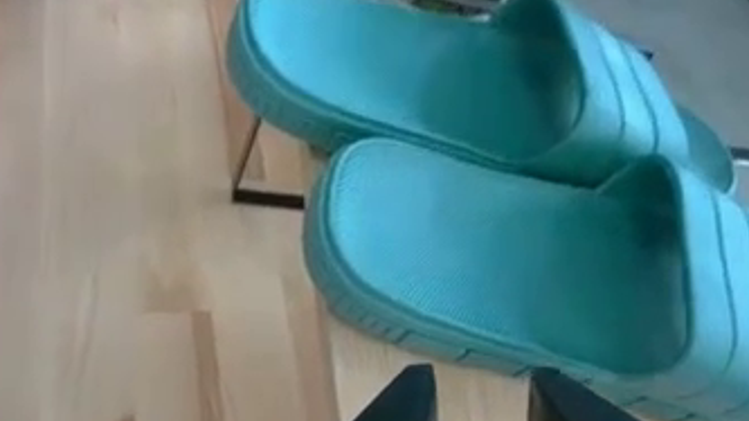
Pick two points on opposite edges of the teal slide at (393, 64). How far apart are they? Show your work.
Actual size ~ 20.0 cm
Opposite edges: (231, 43), (670, 101)
Apparent size = sqrt((670 - 231)**2 + (101 - 43)**2) = 443 px
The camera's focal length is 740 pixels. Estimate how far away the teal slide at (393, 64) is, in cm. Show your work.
Depth = focal length * actual size / apparent size = 740 * 20.0 / 443 = 33.4 cm
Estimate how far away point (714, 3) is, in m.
2.833
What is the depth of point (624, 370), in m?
0.279
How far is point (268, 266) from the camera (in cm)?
45.0
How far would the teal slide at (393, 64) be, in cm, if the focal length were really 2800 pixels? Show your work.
Depth = focal length * actual size / apparent size = 2800 * 20.0 / 443 = 126.4 cm
